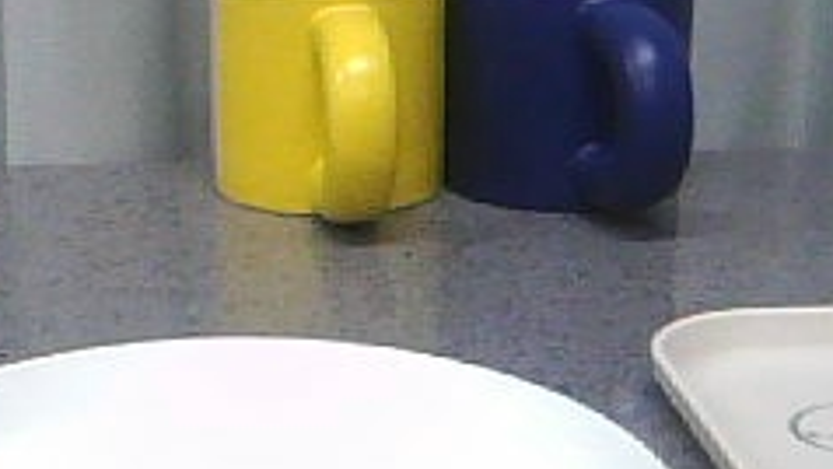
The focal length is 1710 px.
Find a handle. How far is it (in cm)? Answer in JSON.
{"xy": [621, 176], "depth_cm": 58.6}
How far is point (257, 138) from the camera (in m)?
0.624
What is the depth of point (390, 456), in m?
0.406
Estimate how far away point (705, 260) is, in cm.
56.1
